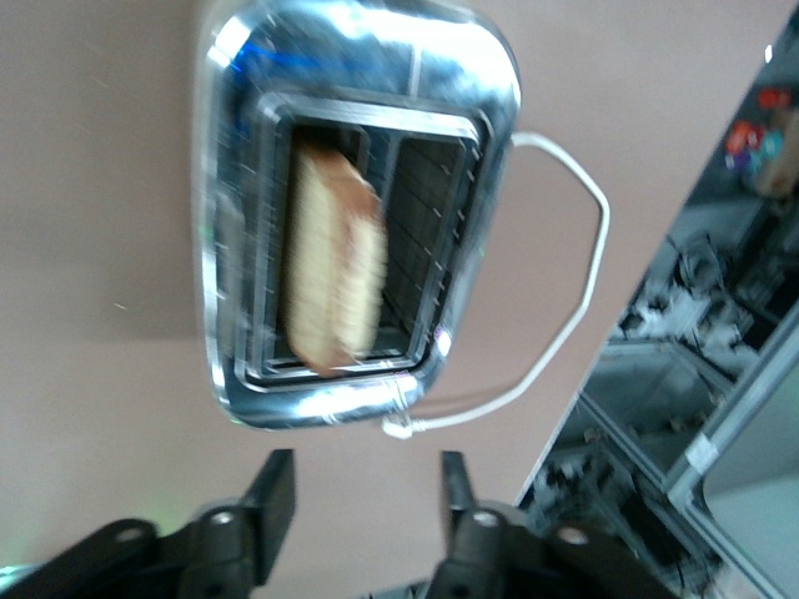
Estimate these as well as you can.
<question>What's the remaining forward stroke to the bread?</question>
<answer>1.6 in</answer>
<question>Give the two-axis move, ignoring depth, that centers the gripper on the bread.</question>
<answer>left 0.6 in, up 3.2 in</answer>
